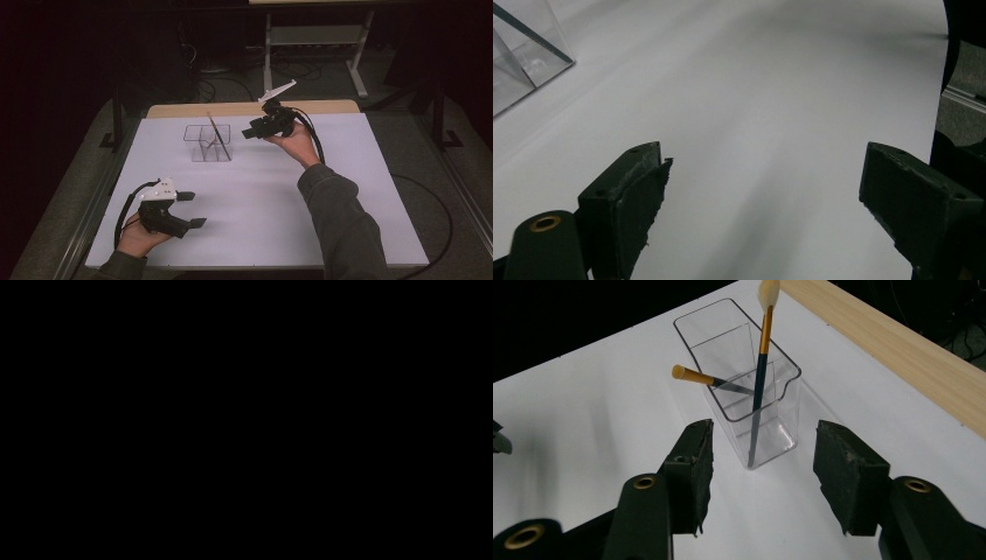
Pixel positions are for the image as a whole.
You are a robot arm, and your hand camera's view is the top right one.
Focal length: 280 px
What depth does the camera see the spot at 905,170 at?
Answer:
7.9 cm
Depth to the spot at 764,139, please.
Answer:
22.0 cm
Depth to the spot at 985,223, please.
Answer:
6.4 cm
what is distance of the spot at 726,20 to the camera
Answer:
30.4 cm
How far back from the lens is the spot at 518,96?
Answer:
21.4 cm
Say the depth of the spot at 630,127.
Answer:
21.4 cm
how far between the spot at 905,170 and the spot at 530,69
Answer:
25.8 cm
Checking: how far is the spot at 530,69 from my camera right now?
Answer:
21.3 cm
